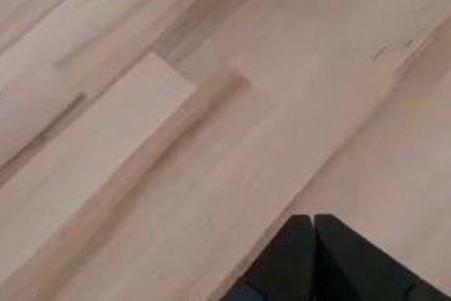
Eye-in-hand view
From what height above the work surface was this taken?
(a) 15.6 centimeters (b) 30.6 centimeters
b

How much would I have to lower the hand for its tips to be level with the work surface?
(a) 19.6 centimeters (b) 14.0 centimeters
a

